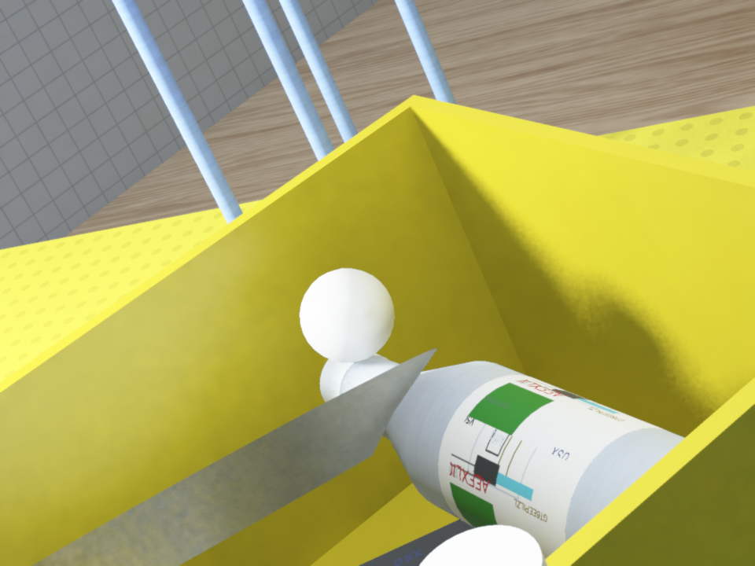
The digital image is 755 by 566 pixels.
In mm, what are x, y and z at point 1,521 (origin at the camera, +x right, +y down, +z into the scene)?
(-156, 99, 639)

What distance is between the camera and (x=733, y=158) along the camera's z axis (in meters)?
0.90

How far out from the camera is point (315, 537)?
73.0cm

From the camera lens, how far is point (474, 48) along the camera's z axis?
3296mm

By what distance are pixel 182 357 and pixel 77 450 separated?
0.195 ft

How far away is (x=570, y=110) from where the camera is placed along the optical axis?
2870 millimetres

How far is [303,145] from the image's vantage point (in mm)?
3220

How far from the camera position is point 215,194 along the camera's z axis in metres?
0.84

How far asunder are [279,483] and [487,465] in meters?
0.08

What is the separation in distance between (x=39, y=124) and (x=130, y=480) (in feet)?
8.78

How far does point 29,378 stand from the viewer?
0.63 m

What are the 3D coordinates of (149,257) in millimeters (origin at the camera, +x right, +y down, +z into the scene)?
(-164, -18, 1106)

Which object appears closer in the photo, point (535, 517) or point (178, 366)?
point (535, 517)

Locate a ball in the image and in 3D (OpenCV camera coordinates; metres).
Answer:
(347,315), at (-0.012, 0.013, 0.632)

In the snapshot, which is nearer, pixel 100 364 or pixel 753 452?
pixel 753 452

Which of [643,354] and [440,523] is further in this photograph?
[440,523]

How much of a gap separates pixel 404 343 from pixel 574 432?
0.22m

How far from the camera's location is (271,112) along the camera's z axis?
3.45 metres
